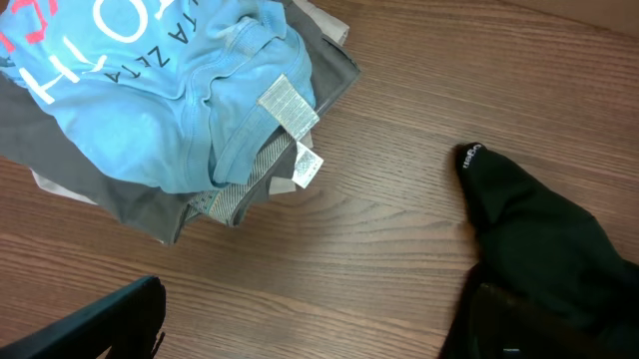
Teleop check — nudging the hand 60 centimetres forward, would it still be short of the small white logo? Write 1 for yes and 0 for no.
0
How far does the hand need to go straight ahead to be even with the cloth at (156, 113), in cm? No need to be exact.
About 17 centimetres
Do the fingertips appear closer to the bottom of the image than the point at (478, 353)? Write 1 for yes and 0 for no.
0
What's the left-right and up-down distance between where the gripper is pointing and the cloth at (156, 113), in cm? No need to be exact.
Left: 12 centimetres; up: 1 centimetre
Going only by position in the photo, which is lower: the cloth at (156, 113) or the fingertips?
The fingertips
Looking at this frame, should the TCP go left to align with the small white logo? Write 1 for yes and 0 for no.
0
